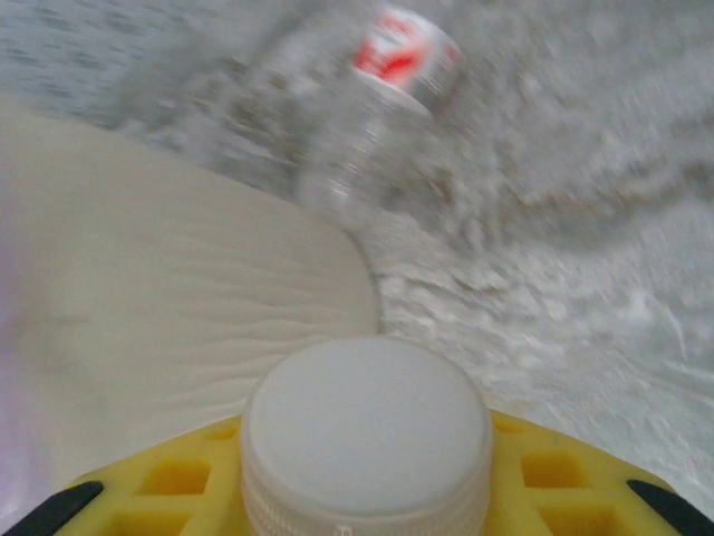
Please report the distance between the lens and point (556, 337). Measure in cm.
27.6

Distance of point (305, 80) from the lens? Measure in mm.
435

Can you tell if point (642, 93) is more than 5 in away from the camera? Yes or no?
yes

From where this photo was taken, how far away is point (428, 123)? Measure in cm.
34.6

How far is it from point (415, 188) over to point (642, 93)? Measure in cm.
15.9

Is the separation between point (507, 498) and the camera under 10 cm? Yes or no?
yes

